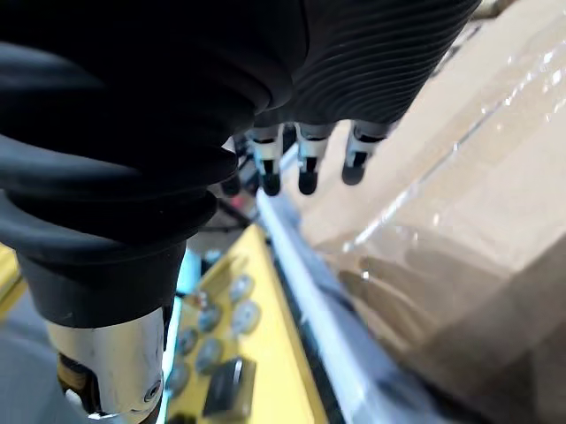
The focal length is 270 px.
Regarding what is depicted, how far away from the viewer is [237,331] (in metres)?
0.636

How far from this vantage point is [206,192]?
0.069m

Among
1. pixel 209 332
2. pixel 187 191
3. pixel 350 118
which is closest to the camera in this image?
pixel 187 191

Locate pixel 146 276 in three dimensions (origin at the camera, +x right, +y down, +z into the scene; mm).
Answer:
(-30, 12, 62)

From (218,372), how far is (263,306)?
175mm

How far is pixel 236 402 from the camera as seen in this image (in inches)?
20.37

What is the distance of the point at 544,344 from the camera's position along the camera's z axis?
0.110 m

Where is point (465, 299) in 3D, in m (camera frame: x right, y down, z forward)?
(0.097, 0.039, 0.137)

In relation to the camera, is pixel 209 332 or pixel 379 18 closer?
pixel 379 18

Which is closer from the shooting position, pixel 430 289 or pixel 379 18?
pixel 379 18

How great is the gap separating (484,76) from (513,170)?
3.35 inches

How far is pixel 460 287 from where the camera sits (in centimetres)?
14.0

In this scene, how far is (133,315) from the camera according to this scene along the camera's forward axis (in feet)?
0.214

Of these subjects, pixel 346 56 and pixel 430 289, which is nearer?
pixel 346 56

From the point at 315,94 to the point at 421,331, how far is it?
0.444 feet

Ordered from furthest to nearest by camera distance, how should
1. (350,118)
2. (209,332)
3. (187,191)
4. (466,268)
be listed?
(209,332) > (466,268) > (350,118) > (187,191)

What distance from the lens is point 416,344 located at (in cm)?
14.5

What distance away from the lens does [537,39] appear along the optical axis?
0.544ft

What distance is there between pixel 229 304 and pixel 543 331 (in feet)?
2.238

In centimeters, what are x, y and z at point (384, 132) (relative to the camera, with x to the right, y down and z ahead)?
(4.4, -3.7, 10.8)

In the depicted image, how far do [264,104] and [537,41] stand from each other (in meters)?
0.218

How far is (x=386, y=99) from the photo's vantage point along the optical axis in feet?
0.286

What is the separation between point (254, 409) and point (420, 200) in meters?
0.492
